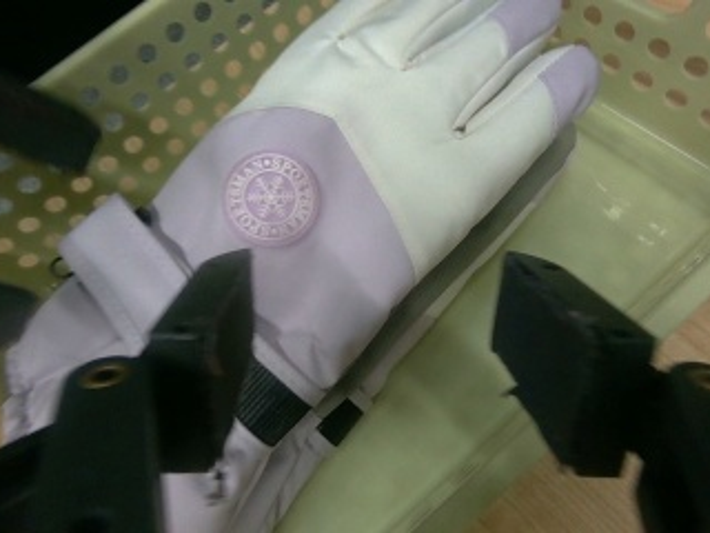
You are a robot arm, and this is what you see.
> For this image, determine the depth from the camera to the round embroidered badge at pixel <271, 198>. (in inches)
Close to 5.4in.
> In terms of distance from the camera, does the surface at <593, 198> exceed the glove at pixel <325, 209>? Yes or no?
yes
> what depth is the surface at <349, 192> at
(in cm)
About 13.9cm from the camera.
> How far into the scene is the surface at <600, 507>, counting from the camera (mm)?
Somewhere near 164mm.
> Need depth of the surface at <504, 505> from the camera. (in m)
Depth: 0.168m.
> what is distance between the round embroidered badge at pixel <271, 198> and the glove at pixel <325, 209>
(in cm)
approx 1.6cm
